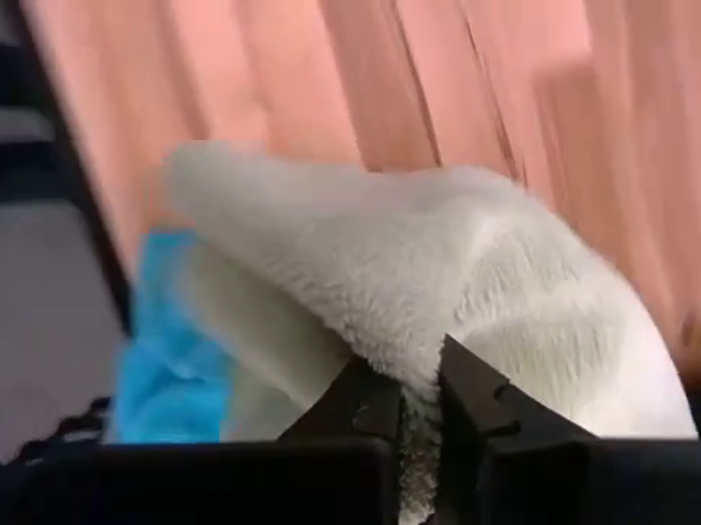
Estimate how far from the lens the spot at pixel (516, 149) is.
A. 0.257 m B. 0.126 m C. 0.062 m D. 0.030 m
A. 0.257 m
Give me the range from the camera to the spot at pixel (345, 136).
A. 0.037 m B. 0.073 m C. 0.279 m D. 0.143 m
C. 0.279 m
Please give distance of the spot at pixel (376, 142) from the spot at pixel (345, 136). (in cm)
1.9 cm
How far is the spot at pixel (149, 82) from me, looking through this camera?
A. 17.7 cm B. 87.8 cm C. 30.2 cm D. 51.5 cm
C. 30.2 cm
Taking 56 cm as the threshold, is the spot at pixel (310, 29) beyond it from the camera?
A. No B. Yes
A. No
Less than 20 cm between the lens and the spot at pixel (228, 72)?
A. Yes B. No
B. No
